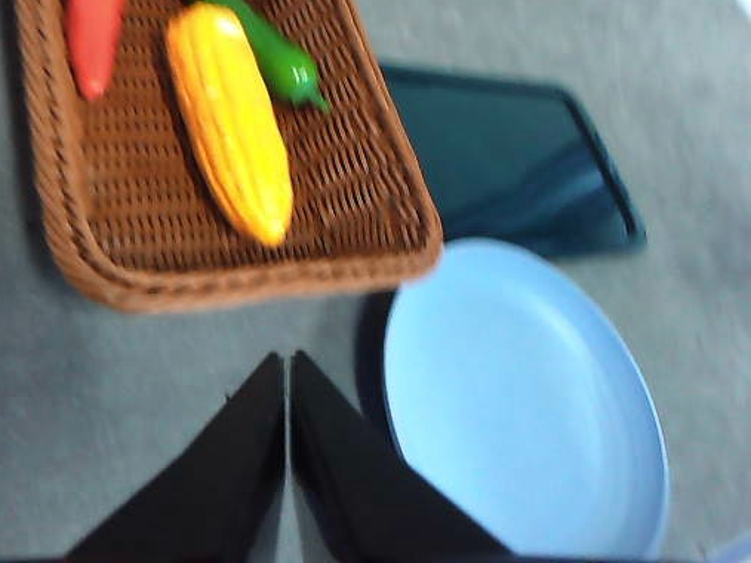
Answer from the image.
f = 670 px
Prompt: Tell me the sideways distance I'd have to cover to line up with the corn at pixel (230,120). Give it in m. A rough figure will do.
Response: I'd say 0.03 metres left.

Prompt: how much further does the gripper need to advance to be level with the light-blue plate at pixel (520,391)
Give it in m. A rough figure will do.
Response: Still 0.24 metres.

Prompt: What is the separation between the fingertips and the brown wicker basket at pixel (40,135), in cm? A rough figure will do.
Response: About 19 centimetres.

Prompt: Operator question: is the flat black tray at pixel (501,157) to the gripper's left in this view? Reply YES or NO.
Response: NO.

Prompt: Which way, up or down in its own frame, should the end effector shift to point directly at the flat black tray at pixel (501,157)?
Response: The gripper should go down.

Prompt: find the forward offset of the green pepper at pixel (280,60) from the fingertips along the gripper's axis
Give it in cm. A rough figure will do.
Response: 29 centimetres.

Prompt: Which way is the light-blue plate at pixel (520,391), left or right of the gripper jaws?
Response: Right, as far as I can tell.

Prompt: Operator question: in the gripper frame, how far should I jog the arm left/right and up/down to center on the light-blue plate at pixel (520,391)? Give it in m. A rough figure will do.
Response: It's 0.14 metres right and 0.17 metres down.

